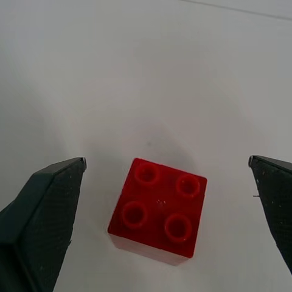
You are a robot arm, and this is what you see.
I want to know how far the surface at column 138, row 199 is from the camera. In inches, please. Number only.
3.9

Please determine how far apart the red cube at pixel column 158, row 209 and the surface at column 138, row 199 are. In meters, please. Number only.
0.010

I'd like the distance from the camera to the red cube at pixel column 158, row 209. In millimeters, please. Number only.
97

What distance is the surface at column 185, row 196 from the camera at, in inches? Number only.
3.8

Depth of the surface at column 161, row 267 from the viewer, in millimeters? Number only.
111

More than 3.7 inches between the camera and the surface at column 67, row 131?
Yes.

